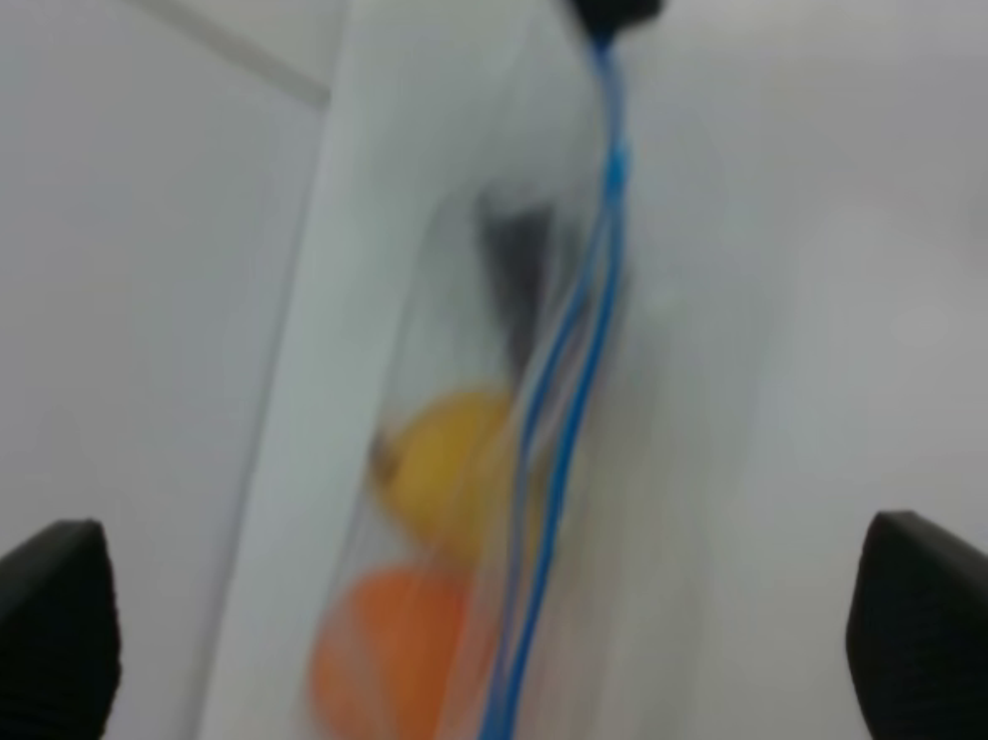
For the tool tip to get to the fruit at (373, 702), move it 4.0 cm left, 24.0 cm down and 24.4 cm forward.
